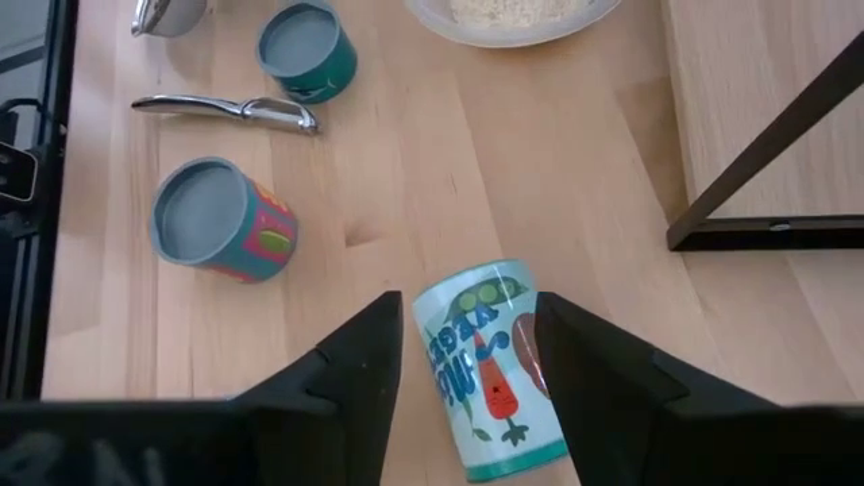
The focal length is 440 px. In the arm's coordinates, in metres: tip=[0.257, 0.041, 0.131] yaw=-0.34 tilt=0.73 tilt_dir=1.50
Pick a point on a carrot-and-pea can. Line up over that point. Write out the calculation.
Carrot-and-pea can: at (475, 308)
Going straight down, the gripper lands at: (502, 350)
Offset right in the picture ~ -0.009 m
Offset up in the picture ~ 0.018 m
Picture right, in the arm's axes = (cos(yaw), sin(yaw)) = (cos(-0.34), sin(-0.34)) = (0.943, -0.333)
Picture up, in the arm's axes = (-sin(yaw), cos(yaw)) = (0.333, 0.943)
Move = offset right * picture right + offset up * picture up = -0.009 * (0.943, -0.333) + 0.018 * (0.333, 0.943) = (-0.002, 0.020) m
New position = tip + move = (0.257, 0.041) + (-0.002, 0.020) = (0.255, 0.061) m
Length of the move = sqrt((-0.002)**2 + 0.020**2) = 0.02010 m
Lined up already (within 0.02 m)? 0.02010 >= 0.02, so no
